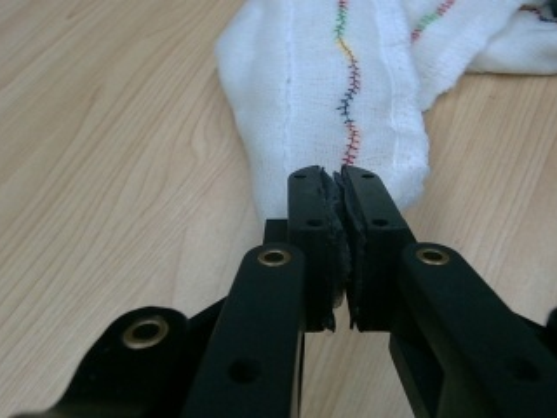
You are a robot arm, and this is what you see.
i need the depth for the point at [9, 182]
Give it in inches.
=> 7.6 in.
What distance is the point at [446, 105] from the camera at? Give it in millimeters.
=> 179 mm.
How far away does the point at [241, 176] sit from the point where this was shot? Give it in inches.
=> 6.9 in.
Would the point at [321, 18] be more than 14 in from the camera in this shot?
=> No.
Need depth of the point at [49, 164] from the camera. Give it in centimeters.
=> 19.5 cm.
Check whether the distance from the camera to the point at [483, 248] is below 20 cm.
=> Yes.
